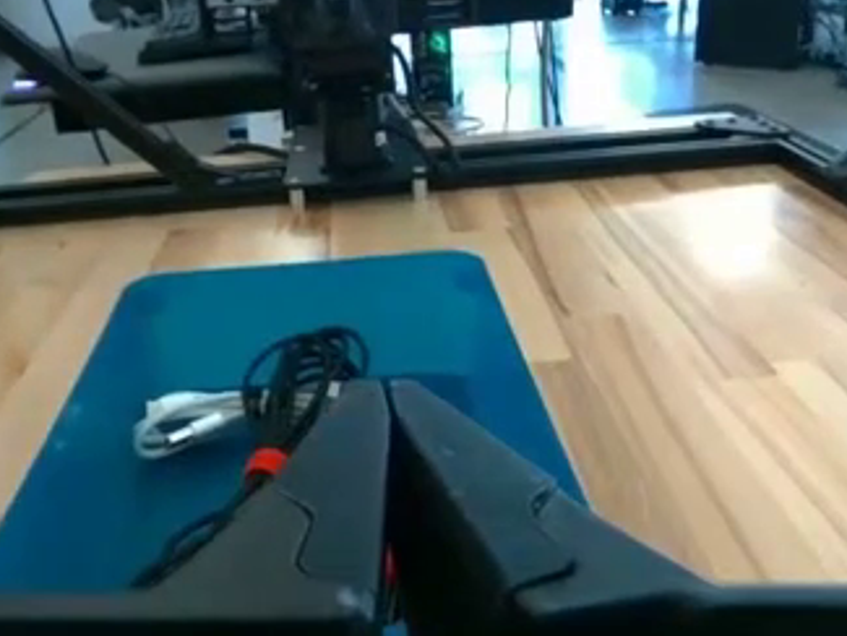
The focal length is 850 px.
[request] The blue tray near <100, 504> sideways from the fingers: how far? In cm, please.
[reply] 9.8 cm to the left.
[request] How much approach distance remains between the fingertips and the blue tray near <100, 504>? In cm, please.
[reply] Still 19.7 cm.
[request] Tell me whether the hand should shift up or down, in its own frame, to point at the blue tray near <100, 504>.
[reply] Go down.
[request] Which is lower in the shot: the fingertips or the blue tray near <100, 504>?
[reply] In the shot, the blue tray near <100, 504> appears lower than the fingertips.
